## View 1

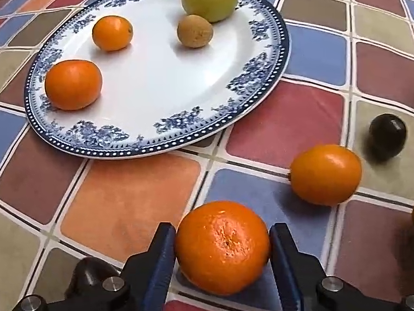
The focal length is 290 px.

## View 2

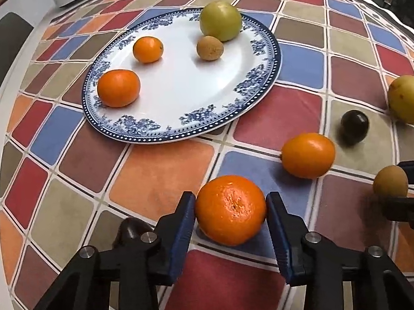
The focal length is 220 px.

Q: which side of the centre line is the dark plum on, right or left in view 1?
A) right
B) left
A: A
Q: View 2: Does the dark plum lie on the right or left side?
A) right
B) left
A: A
